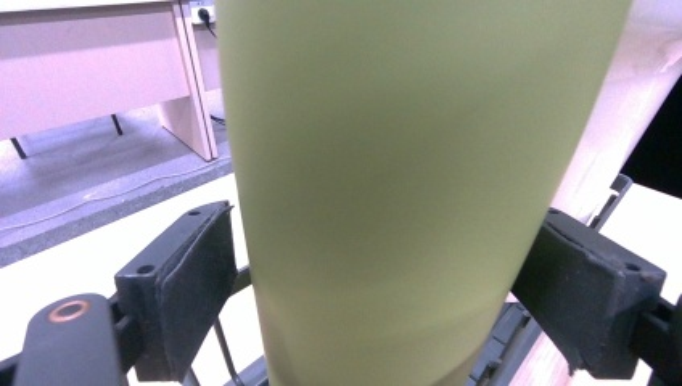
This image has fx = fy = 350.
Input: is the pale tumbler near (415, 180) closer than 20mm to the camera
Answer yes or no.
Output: no
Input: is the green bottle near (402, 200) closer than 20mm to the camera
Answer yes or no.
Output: no
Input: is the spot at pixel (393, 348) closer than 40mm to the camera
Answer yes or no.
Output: no
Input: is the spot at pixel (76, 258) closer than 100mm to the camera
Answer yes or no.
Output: no
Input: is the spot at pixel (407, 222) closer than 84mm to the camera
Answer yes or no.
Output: yes
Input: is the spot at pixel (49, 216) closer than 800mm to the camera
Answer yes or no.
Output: no
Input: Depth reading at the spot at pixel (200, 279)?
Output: 77mm
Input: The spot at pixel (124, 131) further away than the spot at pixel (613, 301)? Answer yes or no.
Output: yes
